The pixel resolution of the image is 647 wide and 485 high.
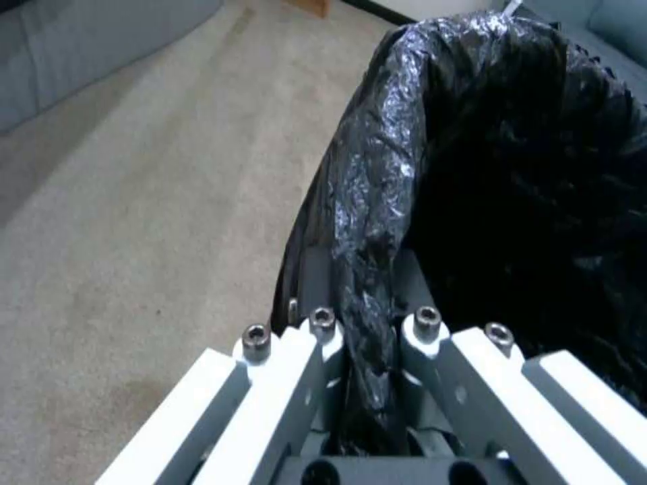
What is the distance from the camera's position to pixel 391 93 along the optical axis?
119 mm

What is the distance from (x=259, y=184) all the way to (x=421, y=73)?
2.124 feet

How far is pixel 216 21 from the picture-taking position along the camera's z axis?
45.76 inches

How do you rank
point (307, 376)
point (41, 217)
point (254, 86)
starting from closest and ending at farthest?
point (307, 376) → point (41, 217) → point (254, 86)

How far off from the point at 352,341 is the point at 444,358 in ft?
0.082

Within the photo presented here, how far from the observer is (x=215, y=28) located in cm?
112.5

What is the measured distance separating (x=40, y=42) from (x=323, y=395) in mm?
808

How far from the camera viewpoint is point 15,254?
0.494 m

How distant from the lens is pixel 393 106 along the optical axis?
0.385 ft

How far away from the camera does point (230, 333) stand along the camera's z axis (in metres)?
0.533

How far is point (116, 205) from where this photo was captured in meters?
0.596

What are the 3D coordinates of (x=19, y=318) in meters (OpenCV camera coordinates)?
(-0.421, 0.079, 0.449)

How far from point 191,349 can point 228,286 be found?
0.108 metres

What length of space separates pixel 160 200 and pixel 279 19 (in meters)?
0.965

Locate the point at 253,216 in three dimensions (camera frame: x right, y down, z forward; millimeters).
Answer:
(-145, -40, 685)

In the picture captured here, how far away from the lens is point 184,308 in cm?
53.3

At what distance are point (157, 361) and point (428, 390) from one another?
0.481m

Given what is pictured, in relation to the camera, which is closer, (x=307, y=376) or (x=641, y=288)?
(x=307, y=376)

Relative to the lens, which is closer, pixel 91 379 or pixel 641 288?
pixel 641 288

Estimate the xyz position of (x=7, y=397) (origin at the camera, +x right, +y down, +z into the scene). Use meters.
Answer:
(-0.388, 0.143, 0.399)

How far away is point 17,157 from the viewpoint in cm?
58.8

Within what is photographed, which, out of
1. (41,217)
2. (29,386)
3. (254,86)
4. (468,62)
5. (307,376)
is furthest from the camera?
(254,86)

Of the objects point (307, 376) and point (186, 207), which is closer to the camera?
point (307, 376)
